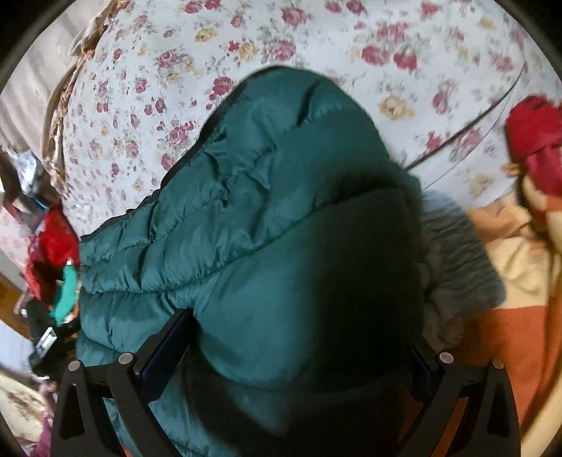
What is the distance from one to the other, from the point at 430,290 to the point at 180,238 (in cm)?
13.3

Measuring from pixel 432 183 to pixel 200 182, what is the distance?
17.0 cm

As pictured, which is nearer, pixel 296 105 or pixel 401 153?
pixel 296 105

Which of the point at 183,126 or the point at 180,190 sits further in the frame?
the point at 183,126

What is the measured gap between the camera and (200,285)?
9.0cm

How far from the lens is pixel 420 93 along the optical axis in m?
0.112

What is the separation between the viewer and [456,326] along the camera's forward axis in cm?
8.2

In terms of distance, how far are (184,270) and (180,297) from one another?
15 mm

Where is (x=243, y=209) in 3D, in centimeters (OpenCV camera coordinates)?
(-1.5, -1.5, 8.2)

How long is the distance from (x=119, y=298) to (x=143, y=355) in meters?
0.087

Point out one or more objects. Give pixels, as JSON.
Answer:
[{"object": "grey sweater", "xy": [452, 252]}, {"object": "red cloth", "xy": [533, 140]}]

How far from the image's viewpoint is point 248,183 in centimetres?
8.5

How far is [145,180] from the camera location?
0.264m

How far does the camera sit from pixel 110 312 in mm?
116

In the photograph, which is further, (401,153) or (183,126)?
(183,126)

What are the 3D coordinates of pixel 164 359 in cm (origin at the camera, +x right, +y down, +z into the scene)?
(-4.7, 4.4, 6.9)

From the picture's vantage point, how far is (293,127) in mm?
75

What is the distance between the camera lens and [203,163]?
11.2 cm
